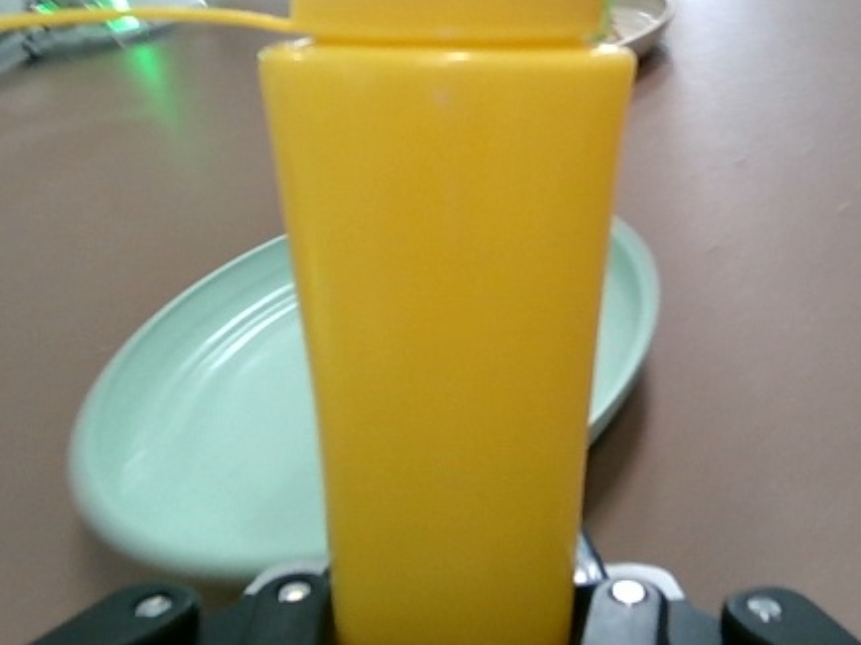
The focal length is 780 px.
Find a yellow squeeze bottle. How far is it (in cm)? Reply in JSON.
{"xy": [444, 119], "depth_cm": 6.9}
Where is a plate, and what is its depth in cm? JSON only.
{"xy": [194, 466], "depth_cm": 25.2}
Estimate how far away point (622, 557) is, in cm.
20.5
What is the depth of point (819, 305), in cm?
27.9
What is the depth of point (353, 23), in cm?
6.9
